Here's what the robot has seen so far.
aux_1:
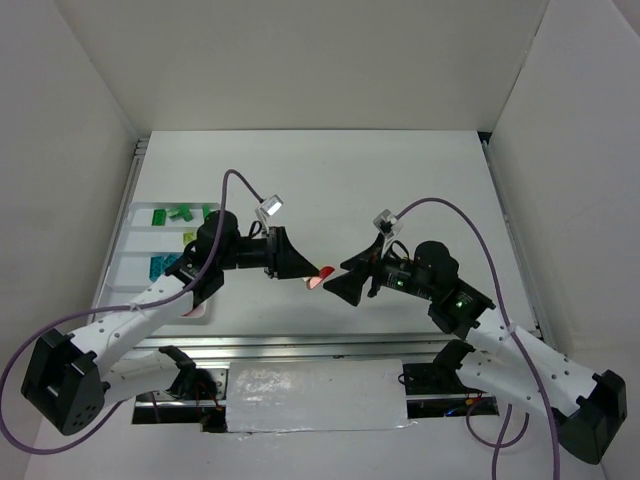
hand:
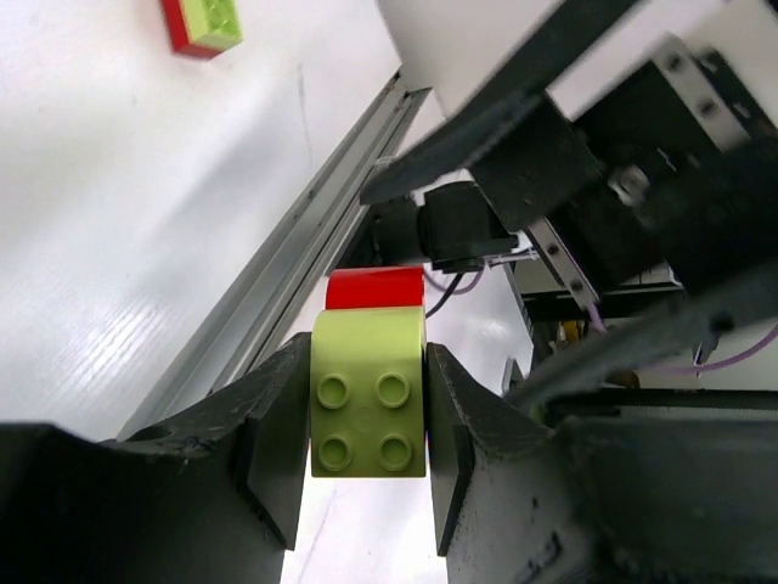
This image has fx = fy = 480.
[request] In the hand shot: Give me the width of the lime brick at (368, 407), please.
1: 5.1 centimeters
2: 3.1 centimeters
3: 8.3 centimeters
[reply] 2
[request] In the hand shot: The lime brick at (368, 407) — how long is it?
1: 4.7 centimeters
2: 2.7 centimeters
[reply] 1
